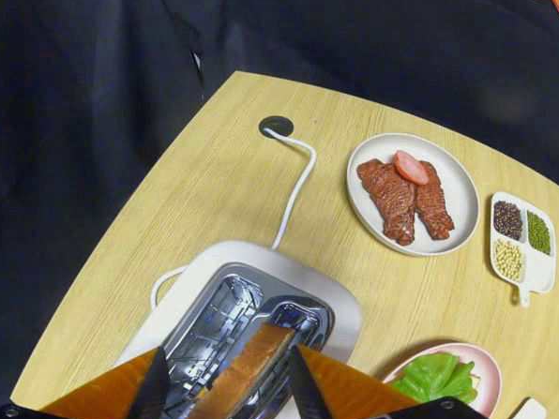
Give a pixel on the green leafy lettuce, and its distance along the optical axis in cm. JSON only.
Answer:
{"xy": [436, 377], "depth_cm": 25.9}

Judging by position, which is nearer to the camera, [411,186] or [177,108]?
[411,186]

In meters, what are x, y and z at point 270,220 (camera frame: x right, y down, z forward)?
(-0.011, 0.017, 0.400)

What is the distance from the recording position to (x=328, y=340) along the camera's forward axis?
0.539 feet

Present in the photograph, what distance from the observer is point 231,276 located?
185 mm

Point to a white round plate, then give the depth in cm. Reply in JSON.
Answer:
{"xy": [460, 187], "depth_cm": 40.9}

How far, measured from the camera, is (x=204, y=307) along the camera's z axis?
0.578ft

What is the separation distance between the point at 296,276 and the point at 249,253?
0.034 m

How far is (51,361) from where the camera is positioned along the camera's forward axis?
28.1cm

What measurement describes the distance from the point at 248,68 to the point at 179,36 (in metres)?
0.235

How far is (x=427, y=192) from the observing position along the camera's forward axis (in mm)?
397

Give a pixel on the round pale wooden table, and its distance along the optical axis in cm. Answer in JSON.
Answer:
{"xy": [219, 178], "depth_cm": 43.7}

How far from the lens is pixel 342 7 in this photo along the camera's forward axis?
0.486 meters

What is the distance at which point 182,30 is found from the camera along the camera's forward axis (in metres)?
0.650

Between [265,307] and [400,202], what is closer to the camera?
[265,307]

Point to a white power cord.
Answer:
(297,187)

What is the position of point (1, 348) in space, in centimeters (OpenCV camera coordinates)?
(-72.4, 42.4, 47.9)

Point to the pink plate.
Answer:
[488, 365]

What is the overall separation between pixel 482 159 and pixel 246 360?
1.799 ft

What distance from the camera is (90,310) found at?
1.083 feet

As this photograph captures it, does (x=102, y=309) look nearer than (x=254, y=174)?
Yes

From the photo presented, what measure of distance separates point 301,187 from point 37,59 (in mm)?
654
